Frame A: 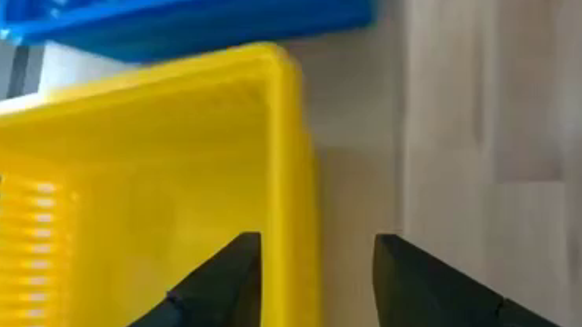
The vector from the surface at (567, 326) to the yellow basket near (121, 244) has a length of 249 millimetres.
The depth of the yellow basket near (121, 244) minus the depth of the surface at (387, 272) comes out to 153 millimetres.
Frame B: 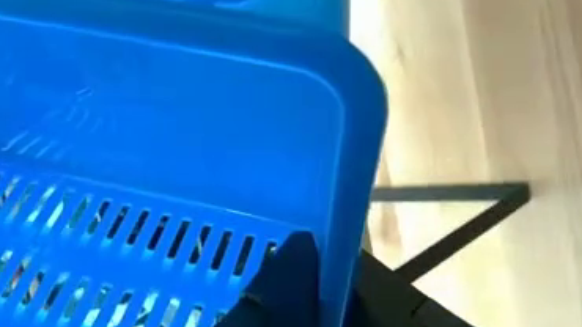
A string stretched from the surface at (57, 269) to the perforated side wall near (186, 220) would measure 44 millimetres.
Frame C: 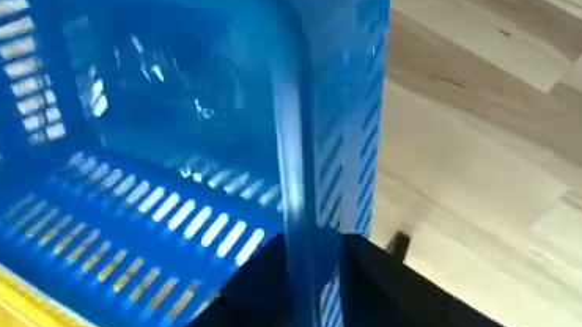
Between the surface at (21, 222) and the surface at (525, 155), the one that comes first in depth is the surface at (21, 222).
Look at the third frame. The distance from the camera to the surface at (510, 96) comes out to 312 millimetres.
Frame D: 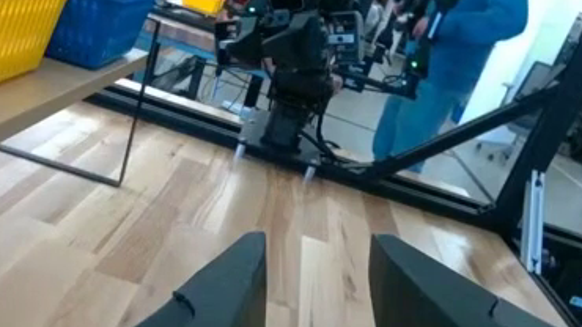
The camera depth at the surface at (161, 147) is 695 millimetres.
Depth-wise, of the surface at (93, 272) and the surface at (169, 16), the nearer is the surface at (93, 272).
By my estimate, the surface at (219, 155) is 742 millimetres from the camera.
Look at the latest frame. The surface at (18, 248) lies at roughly 399 millimetres from the camera.
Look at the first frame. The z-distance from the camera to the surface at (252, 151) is 224 millimetres.
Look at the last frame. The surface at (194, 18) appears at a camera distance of 1954 millimetres.
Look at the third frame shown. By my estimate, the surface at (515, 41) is 296 millimetres from the camera.
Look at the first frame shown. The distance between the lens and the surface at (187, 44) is 231 millimetres.
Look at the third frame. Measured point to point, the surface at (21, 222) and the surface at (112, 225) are 37 millimetres apart.
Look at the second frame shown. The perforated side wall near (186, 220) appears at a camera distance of 175 millimetres.
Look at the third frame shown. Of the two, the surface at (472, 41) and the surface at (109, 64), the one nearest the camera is the surface at (109, 64).
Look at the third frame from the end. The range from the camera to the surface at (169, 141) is 167 millimetres.
